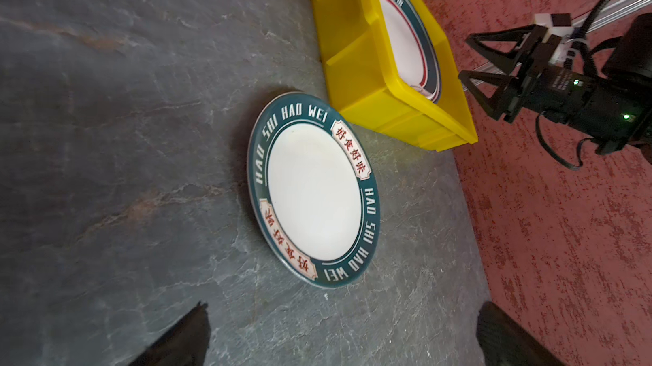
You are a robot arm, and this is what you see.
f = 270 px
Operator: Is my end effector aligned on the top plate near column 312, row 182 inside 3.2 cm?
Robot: No
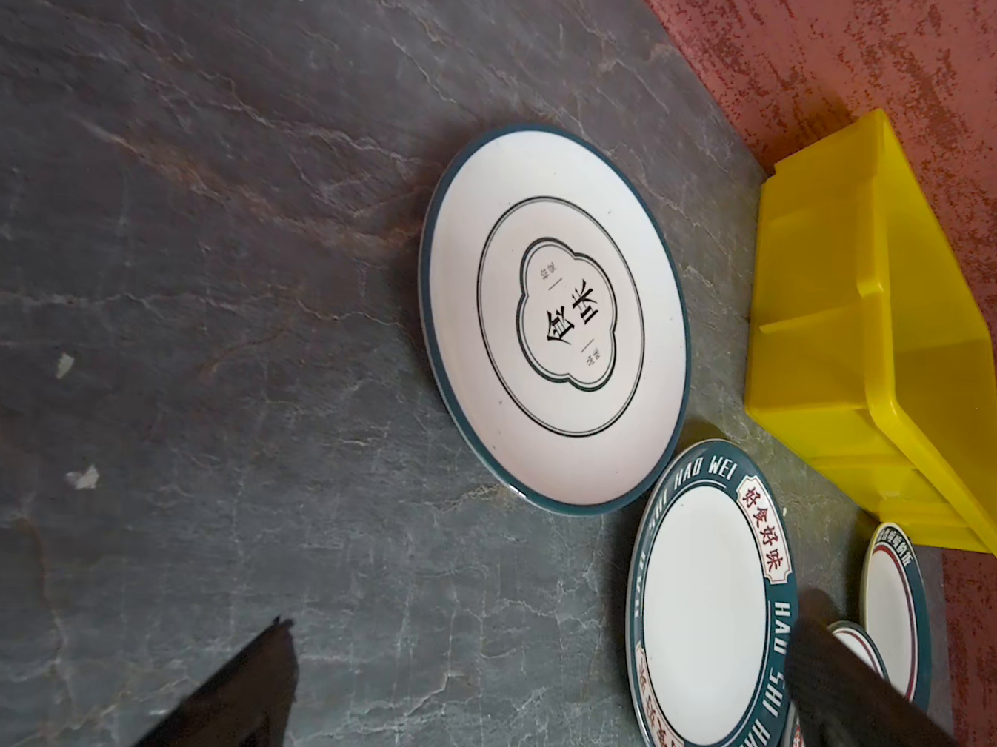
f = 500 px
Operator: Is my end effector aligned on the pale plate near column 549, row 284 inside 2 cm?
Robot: Yes
